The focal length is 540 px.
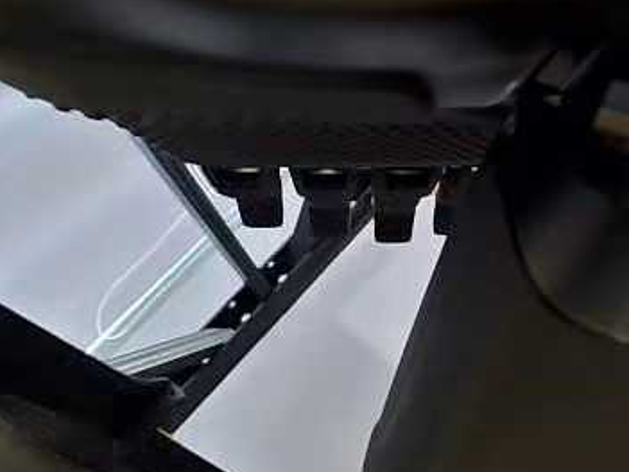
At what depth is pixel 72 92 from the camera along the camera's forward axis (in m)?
0.07

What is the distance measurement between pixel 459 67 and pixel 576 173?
0.049ft

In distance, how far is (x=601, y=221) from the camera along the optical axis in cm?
4.8

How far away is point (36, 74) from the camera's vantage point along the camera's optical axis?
65 mm

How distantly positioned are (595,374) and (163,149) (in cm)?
6.3

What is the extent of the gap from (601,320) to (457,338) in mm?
16

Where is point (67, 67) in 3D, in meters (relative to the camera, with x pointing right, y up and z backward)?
(-0.026, 0.018, -0.063)

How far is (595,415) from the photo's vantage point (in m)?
0.06

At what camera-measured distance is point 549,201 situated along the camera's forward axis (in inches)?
1.98

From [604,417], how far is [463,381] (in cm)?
1.5

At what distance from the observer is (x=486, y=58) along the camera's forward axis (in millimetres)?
51

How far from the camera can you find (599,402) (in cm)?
5.4

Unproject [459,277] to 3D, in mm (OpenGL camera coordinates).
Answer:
(17, -5, -61)

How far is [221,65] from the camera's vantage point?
0.06m

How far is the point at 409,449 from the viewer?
0.225 feet

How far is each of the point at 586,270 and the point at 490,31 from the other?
24 millimetres

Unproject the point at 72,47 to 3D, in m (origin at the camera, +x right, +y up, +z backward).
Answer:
(-0.025, 0.020, -0.061)
